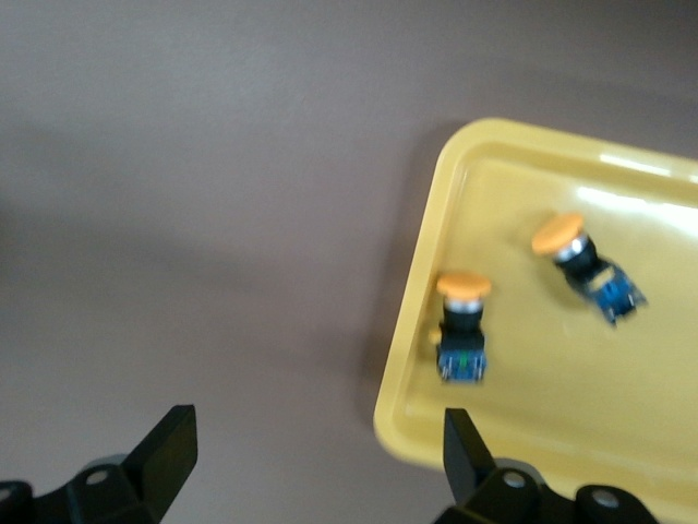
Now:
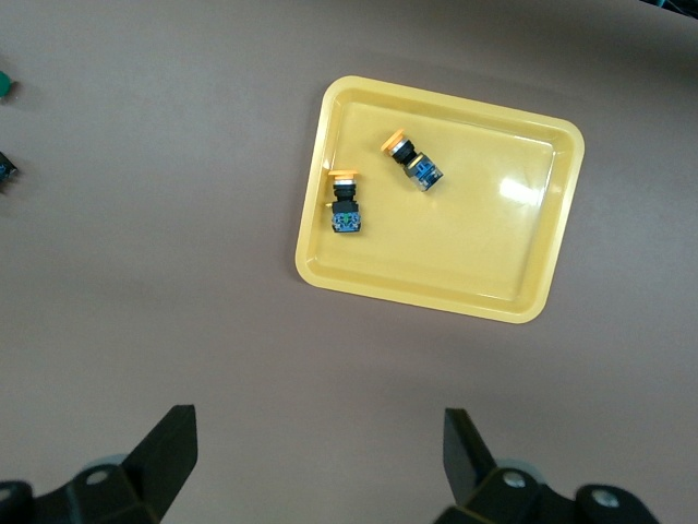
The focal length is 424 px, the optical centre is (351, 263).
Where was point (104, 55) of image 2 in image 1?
[71, 74]
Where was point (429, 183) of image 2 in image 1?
[617, 313]
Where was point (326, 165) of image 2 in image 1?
[435, 267]
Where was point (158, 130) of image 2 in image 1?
[159, 197]
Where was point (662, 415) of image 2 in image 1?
out of view
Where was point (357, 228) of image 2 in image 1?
[479, 377]
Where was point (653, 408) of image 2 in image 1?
out of view
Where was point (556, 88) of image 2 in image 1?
out of view
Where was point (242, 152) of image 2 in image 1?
[292, 236]
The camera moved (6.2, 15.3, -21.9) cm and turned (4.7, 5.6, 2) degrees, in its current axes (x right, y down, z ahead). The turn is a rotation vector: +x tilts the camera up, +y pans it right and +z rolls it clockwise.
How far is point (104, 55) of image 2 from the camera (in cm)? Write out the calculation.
In image 1: (71, 74)
Lens distortion: small
Corrected for the turn = (71, 74) rotated by (-4.7, -5.6, -2) degrees = (12, 113)
Shift in x = 12 − 104 = -92 px
Pixels from centre = 12 − 351 = -339 px
Depth = (focal length × move right − pixels from centre × move ahead) / shift = (424 × 6.2 − (-339) × (-21.9)) / (-92) = (2628.8 − 7424.1) / (-92) = -4795.3 / (-92) = 52.1 cm
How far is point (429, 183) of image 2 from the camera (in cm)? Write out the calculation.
In image 1: (617, 313)
Lens distortion: small
Corrected for the turn = (617, 313) rotated by (-4.7, -5.6, -2) degrees = (567, 337)
Shift in y = 337 − 183 = 154 px
Pixels from centre = 337 − 263 = 74 px
Depth = (focal length × move down − pixels from centre × move ahead) / shift = (424 × 15.3 − 74 × (-21.9)) / 154 = (6487.2 − (-1620.6)) / 154 = 8107.8 / 154 = 52.6 cm
